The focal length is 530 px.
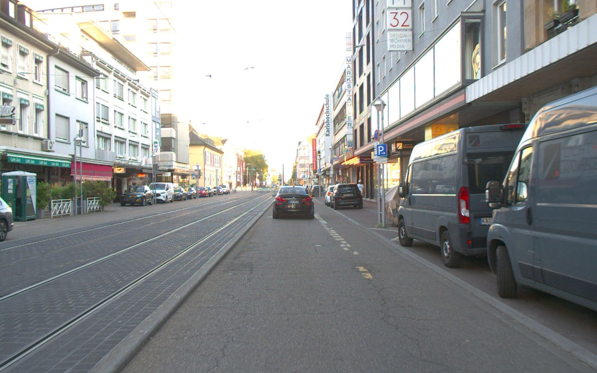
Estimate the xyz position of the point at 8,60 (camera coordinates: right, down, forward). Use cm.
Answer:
(-1693, -703, 3116)

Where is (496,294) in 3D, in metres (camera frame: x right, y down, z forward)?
(2.74, 1.42, 7.36)

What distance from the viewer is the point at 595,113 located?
16.7ft

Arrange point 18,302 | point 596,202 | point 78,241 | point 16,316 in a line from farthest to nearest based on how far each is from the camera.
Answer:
point 78,241 → point 18,302 → point 16,316 → point 596,202

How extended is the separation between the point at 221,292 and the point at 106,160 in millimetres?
40869

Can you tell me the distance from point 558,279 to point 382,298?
229 centimetres

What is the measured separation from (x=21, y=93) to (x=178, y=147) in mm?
45397

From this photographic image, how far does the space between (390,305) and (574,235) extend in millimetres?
2347

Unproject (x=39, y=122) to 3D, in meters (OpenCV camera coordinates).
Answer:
(-16.87, -3.97, 34.73)

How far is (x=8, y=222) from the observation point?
52.5ft

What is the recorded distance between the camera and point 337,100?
7213 cm

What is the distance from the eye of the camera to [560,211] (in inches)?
225

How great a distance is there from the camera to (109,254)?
11.5 metres

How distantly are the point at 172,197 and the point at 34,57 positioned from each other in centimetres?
2274

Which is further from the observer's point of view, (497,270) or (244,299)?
(497,270)

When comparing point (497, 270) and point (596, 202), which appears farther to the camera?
point (497, 270)

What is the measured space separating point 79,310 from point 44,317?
1.45ft

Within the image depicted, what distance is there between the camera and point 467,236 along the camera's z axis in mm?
9029

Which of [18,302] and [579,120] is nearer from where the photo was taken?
[579,120]

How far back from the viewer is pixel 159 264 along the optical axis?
390 inches

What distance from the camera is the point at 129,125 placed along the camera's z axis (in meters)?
56.1

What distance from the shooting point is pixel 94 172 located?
40.3 meters

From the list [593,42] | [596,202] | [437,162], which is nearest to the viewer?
[596,202]
